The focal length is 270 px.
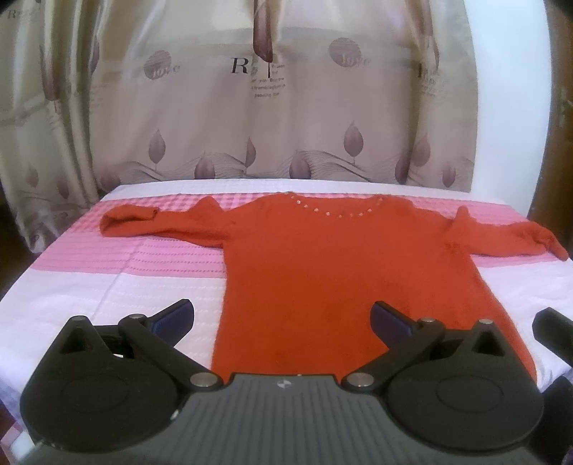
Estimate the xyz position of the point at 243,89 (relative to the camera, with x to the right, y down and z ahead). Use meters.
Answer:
(-0.094, -0.353, 0.559)

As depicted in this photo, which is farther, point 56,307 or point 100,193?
point 100,193

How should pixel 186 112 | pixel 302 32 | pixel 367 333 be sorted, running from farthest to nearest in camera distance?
pixel 186 112 → pixel 302 32 → pixel 367 333

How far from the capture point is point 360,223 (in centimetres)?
46.3

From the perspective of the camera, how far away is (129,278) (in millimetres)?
331

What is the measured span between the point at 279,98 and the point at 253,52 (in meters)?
0.132

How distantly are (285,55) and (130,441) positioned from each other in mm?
667

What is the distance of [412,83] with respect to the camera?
1.731 ft

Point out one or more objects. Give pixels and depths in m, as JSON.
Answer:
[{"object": "small red-orange sweater", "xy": [340, 265], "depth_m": 0.362}]

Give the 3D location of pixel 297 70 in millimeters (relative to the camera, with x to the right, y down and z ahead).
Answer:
(33, -393, 535)

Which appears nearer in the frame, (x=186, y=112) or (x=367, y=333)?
(x=367, y=333)

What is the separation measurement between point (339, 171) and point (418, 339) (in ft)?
2.084

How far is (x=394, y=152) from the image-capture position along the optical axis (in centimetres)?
63.3

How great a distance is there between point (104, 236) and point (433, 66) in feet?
2.667

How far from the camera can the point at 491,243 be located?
1.323 feet

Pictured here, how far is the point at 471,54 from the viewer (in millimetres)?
444

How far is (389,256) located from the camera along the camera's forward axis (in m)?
0.376

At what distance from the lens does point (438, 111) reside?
1.766 ft
